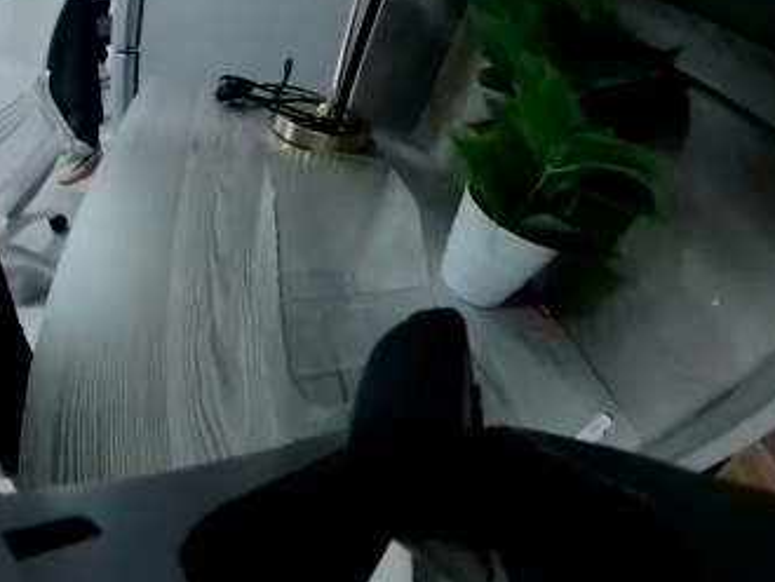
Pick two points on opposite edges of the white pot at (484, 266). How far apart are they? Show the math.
Physical span ≈ 8.2 cm
Edges: (451, 235), (522, 285)
Span in the image = √((522 - 451)² + (285 - 235)²) = 87 px
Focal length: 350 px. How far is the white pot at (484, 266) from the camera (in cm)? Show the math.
Depth = focal length × physical span / span in the image = 350 × 8.2 / 87 = 33.0 cm
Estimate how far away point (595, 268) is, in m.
0.360
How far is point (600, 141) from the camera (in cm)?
22.1
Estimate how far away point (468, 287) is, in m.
0.346
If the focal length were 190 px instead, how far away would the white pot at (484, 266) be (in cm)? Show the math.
Depth = focal length × physical span / span in the image = 190 × 8.2 / 87 = 17.9 cm
